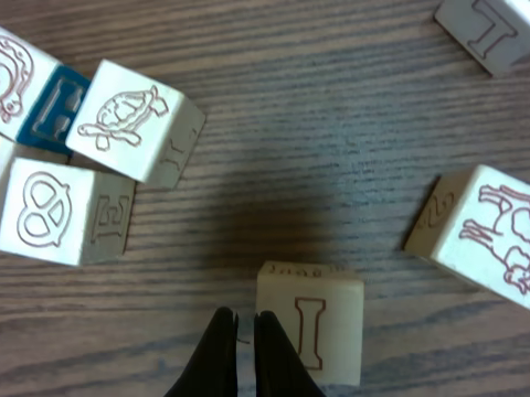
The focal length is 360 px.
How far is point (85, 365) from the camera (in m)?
0.139
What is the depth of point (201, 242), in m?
0.136
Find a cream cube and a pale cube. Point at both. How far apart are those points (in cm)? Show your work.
Cream cube: pixel (494, 232), depth ≈ 9.6 cm
Pale cube: pixel (14, 88), depth ≈ 11.4 cm
Difference across the image ≈ 14.9 cm
Depth difference = 11.4 - 9.6 = 1.8 cm
Straight-line distance = sqrt(difference across the image^2 + depth difference^2) = sqrt(14.9^2 + 1.8^2) = 15.0 cm
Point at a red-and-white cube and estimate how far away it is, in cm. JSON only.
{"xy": [500, 28], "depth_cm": 10.7}
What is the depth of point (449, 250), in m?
0.097
